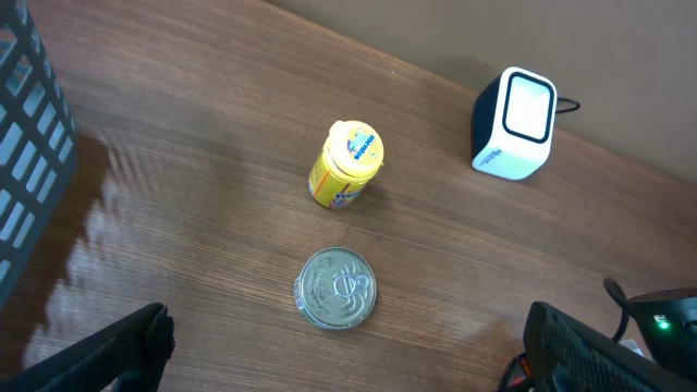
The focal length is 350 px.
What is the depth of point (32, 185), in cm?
25.2
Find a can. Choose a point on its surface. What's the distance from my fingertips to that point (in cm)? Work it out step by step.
Where the fingertips would meet: pixel (345, 321), depth ≈ 9.5 cm
Can: pixel (350, 159), depth ≈ 31.1 cm
Ahead = object depth - fingertip depth = 31.1 - 9.5 = 21.6 cm
Right of the fingertips ≈ 0.2 cm
Down from the fingertips ≈ -6.6 cm
Distance = sqrt(ahead^2 + right^2 + down^2) = sqrt(21.6^2 + 0.2^2 + (-6.6)^2) = 22.6 cm
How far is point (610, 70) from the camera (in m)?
0.486
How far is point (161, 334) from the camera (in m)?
0.091
